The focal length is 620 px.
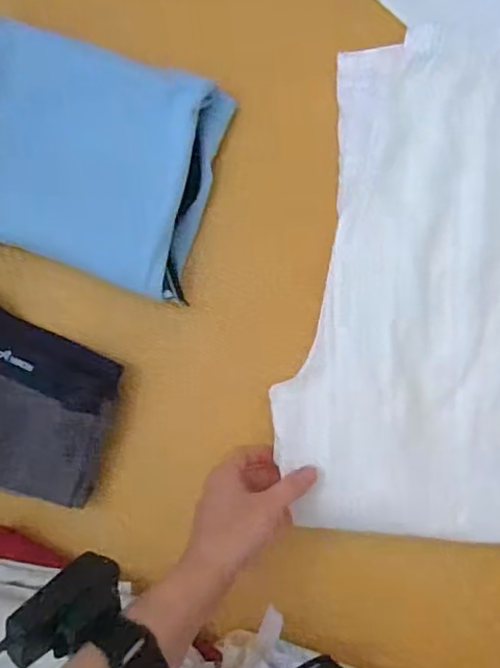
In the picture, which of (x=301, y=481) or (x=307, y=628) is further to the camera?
(x=307, y=628)

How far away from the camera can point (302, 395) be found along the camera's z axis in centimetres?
49.7

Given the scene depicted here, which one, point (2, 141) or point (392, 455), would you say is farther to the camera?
point (2, 141)

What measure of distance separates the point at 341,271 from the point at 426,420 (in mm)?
138

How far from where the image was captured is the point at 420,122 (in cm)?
49.2

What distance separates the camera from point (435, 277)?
495mm

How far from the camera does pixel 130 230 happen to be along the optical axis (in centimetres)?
53.3

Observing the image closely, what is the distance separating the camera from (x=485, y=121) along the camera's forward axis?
1.596ft

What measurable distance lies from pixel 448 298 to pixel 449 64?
0.606ft

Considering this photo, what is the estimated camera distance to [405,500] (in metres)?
0.474

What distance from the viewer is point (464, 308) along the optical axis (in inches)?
19.48

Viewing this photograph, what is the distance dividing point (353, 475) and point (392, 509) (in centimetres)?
3.9

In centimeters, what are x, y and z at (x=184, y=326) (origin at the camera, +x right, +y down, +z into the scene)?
(-5.8, -0.6, 56.7)

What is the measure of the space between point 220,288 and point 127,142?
14.5cm

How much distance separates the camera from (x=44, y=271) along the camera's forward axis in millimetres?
596

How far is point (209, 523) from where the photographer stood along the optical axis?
0.429m

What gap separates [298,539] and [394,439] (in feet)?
0.434

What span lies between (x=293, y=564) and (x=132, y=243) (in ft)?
1.011

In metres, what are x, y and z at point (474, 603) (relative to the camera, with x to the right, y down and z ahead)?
(0.193, 0.232, 0.516)

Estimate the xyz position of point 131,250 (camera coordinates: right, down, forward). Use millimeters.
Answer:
(-98, -69, 529)
